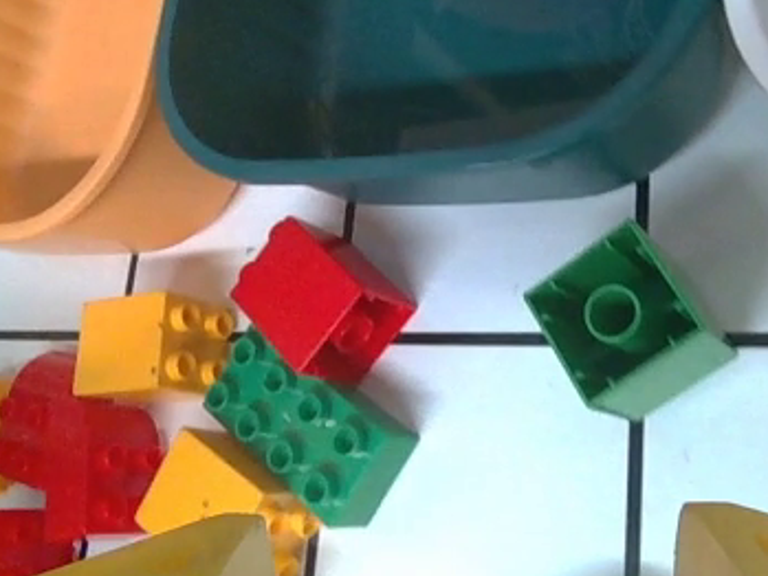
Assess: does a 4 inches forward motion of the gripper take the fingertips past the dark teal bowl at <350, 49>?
Nope.
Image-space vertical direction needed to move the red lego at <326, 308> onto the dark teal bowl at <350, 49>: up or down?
up
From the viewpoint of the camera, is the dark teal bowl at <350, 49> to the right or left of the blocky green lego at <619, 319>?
left
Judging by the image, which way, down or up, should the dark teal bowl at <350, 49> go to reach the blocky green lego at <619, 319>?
down
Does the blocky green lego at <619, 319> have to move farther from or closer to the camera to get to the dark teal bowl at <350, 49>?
farther
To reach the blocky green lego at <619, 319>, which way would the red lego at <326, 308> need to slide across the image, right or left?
right
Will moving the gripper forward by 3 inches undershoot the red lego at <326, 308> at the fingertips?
Yep.
